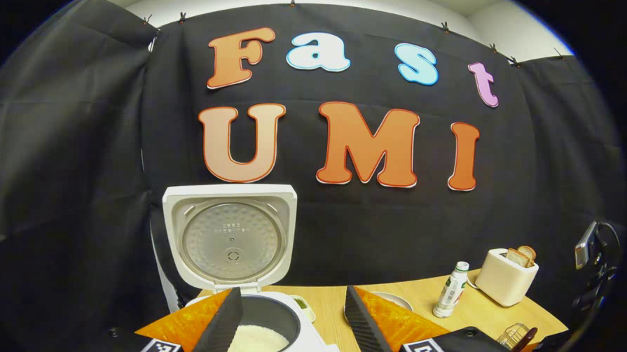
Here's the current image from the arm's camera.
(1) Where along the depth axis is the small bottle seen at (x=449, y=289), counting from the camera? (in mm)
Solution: The depth is 449 millimetres.
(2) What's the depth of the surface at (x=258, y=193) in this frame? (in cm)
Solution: It's 36.8 centimetres away.
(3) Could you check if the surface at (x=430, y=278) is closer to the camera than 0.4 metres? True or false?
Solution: False.
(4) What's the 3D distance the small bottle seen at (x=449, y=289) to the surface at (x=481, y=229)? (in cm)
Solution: Around 47.6 centimetres, point to point.
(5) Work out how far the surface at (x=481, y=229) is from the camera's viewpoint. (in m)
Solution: The surface at (x=481, y=229) sits about 0.746 metres away.
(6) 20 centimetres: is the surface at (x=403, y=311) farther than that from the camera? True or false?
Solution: False.
